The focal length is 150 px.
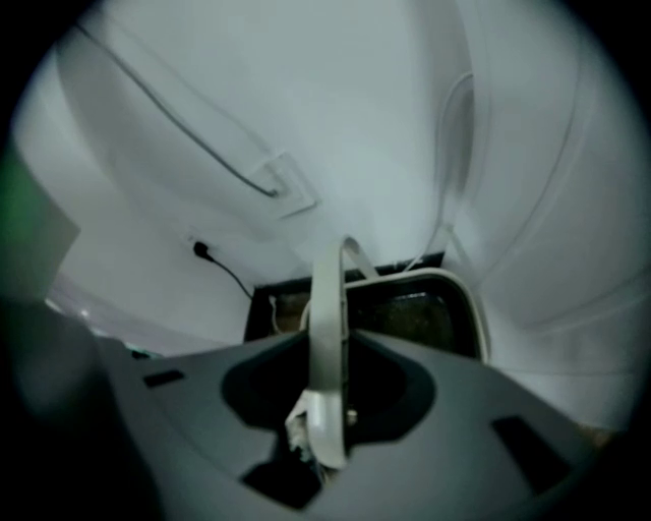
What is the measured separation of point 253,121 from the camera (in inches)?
4.97

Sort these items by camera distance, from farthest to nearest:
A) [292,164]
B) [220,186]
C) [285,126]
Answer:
1. [220,186]
2. [292,164]
3. [285,126]

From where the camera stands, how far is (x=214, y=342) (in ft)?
1.144

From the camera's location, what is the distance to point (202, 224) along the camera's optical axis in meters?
0.259

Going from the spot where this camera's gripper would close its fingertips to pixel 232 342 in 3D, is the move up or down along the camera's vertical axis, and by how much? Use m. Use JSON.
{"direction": "down", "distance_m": 0.215}

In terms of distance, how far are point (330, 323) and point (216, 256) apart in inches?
15.67

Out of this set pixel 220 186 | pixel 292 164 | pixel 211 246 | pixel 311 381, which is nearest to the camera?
pixel 311 381

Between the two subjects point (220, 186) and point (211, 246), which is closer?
point (220, 186)

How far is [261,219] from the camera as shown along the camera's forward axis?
0.250m

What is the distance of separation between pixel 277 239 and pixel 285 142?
18.1cm

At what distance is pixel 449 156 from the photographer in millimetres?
140

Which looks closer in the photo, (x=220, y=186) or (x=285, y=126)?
(x=285, y=126)

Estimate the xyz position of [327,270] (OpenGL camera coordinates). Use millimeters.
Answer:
(-1, -9, -113)

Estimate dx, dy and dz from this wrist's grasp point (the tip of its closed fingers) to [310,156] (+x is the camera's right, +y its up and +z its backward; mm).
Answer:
(-14, 175, -57)

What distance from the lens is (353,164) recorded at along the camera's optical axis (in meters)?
0.170

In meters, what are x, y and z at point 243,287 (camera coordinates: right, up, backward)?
(-0.271, -0.095, -0.452)

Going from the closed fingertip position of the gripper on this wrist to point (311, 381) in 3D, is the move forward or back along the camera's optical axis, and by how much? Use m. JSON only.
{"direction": "back", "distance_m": 0.026}

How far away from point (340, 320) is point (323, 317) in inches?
0.43

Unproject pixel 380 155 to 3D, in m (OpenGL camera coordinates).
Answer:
(0.062, 0.121, -0.156)

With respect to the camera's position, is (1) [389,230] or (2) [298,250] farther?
(2) [298,250]

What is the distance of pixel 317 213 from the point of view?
23.7 centimetres

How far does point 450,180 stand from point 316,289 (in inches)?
8.94

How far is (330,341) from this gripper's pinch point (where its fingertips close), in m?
0.018

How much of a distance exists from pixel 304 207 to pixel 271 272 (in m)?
0.242

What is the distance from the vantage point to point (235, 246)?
31.7cm

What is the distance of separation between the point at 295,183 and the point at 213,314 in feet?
1.388

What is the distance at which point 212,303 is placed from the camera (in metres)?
0.366
